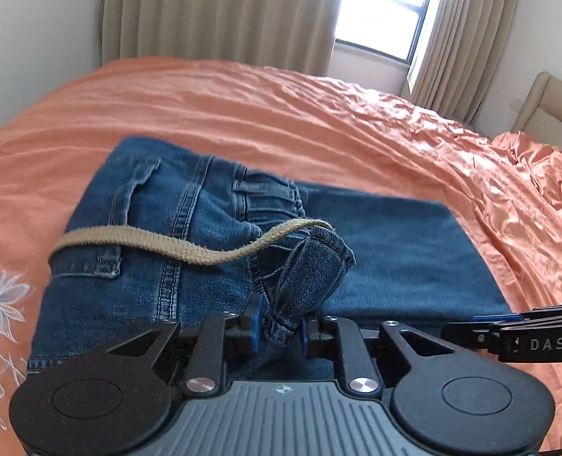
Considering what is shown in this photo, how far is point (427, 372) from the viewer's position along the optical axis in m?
0.06

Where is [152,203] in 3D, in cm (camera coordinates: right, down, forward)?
(-9.5, -1.9, 19.2)

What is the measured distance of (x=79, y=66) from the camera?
105.0 centimetres

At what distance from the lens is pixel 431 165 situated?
1.569ft

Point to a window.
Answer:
[382, 20]

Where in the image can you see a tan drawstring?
(163, 243)

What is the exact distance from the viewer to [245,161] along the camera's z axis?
1.153 ft

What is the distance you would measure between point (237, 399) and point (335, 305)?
16.6cm

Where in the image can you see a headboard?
(542,105)

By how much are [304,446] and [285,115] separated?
1.598 feet

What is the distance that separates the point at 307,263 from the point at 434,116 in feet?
3.51

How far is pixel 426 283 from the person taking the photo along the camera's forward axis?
0.833 ft

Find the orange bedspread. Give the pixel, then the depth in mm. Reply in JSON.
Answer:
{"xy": [319, 113], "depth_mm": 551}

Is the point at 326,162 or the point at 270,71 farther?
the point at 270,71

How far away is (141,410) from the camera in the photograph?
0.05 metres

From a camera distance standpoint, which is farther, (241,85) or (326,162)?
(241,85)

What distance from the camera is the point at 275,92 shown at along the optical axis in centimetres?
62.3

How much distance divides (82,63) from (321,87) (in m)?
1.37

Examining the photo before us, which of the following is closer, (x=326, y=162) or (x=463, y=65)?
(x=326, y=162)

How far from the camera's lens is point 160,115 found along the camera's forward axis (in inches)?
15.99

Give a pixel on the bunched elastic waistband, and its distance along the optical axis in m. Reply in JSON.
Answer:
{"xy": [303, 280], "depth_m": 0.144}

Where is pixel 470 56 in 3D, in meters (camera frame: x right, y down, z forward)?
(1.228, -1.143, 1.253)
